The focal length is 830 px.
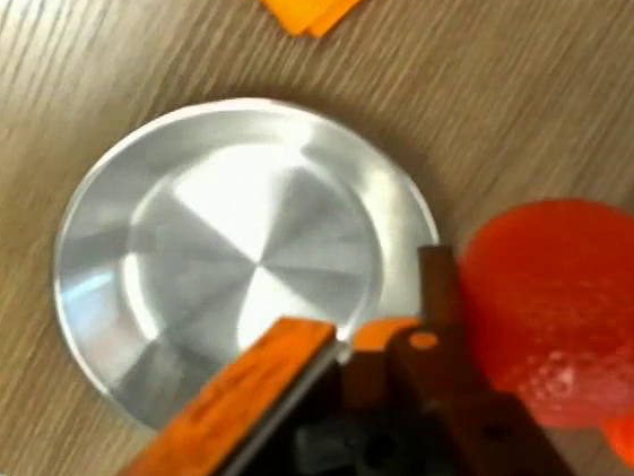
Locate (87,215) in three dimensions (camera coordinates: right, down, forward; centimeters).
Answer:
(-7.9, -0.8, 30.2)

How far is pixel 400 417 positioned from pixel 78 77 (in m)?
0.222

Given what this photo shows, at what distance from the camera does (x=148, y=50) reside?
0.296 m

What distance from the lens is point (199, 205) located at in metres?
0.312

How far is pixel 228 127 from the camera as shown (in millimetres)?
291

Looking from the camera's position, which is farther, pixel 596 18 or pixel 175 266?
pixel 175 266

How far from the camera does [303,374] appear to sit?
0.116 m

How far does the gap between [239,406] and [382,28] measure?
0.679 feet

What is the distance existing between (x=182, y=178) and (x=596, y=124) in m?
0.155

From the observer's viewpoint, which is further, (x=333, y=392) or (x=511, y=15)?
(x=511, y=15)

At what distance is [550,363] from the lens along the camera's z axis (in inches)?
5.19

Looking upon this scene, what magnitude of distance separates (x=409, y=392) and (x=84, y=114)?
8.82 inches

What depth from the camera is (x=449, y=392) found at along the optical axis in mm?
110

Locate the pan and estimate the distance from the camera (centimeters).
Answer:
[235,234], 31.6 centimeters

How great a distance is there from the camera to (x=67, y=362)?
1.126 feet

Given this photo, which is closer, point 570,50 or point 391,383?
point 391,383

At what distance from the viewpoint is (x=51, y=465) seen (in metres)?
0.362

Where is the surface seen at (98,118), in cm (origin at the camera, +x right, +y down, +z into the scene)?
(-7.7, -4.3, 30.6)
